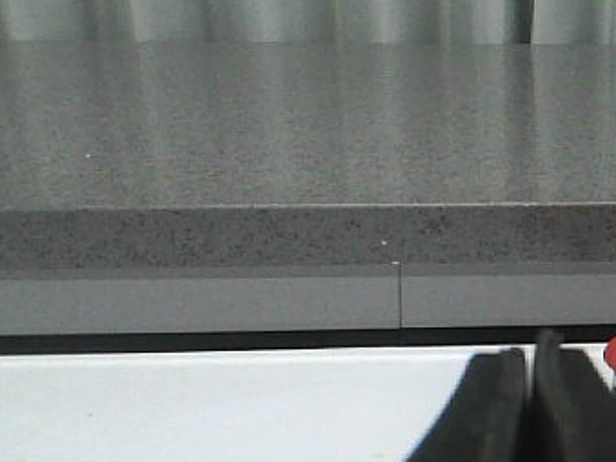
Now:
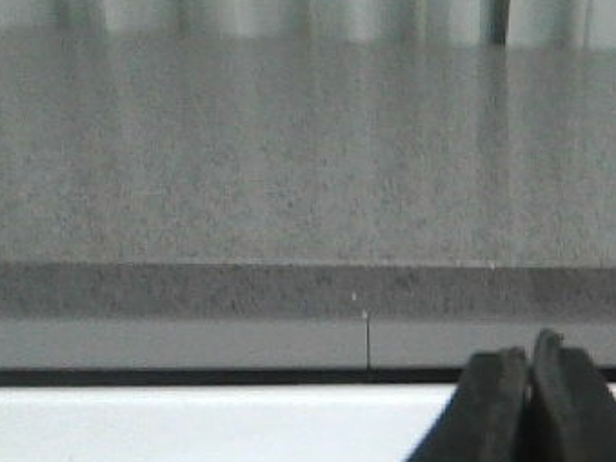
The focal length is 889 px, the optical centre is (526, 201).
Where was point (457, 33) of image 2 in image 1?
[481, 33]
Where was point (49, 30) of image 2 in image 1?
[77, 43]
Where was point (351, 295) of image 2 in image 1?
[381, 241]
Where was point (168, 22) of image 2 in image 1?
[194, 31]
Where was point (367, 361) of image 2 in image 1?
[399, 318]
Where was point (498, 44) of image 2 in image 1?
[524, 42]
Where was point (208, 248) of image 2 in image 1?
[232, 196]
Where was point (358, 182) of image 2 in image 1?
[386, 146]
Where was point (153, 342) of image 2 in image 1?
[177, 299]
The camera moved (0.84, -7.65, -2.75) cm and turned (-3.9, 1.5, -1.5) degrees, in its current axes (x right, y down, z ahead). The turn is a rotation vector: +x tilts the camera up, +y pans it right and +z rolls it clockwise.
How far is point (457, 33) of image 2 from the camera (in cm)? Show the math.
Match in image 1: (481, 33)
Lens distortion: small
Without the rotation = (481, 33) rotated by (3.9, -1.5, 1.5) degrees = (462, -32)
Disparity in y = -32 - 33 = -65 px
Pixels from centre = -32 - 201 = -233 px
Depth = (focal length * move down - pixels from centre * move ahead) / disparity = (889 * (-7.65) - (-233) * (-2.75)) / (-65) = (-6800.85 - 640.75) / (-65) = -7441.6 / (-65) = 114.5 cm
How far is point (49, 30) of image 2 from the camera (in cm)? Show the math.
Match in image 1: (77, 43)
Lens distortion: small
Without the rotation = (77, 43) rotated by (3.9, -1.5, 1.5) degrees = (46, -35)
Disparity in y = -35 - 30 = -65 px
Pixels from centre = -35 - 201 = -236 px
Depth = (focal length * move down - pixels from centre * move ahead) / disparity = (889 * (-7.65) - (-236) * (-2.75)) / (-65) = (-6800.85 - 649) / (-65) = -7449.85 / (-65) = 114.6 cm
